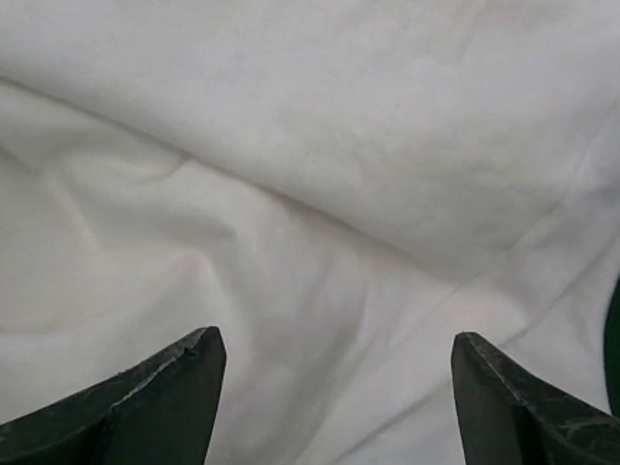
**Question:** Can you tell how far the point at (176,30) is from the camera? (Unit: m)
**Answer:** ~0.183 m

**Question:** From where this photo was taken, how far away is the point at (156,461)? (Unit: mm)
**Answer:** ~103 mm

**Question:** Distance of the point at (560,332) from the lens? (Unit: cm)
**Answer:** ~24.8 cm

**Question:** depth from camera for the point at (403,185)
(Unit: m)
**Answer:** ~0.189 m

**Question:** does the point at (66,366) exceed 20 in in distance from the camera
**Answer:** No

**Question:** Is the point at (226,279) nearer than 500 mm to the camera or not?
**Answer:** Yes

